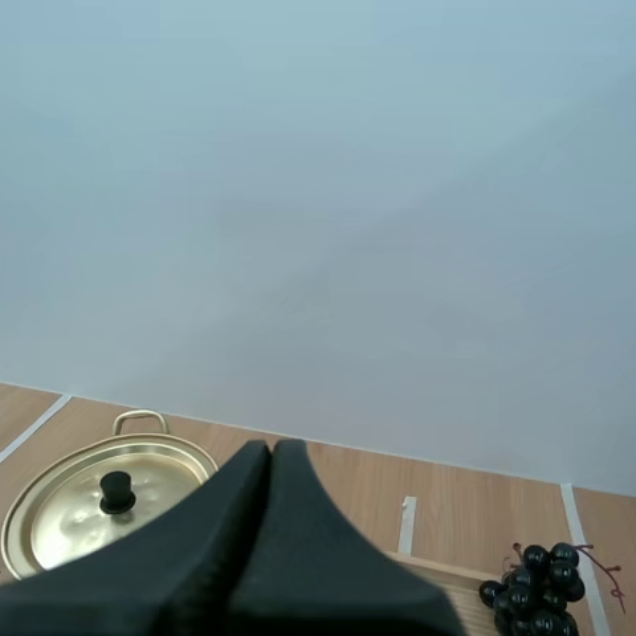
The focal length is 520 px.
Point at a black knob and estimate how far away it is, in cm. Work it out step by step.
Position in the image: (118, 500)
Edge pixels: (110, 472), (120, 512)
Size in the image = √((120 − 110)² + (512 − 472)²) = 41 px
Physical size ≈ 3.3 cm
Distance from the camera = focal length × physical size ÷ size in the image = 520 × 3.3 ÷ 41 = 41.9 cm
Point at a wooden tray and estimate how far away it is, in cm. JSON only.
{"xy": [459, 582], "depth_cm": 43.2}
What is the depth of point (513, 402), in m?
0.524
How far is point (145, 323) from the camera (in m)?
0.581
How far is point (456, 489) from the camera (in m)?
0.547
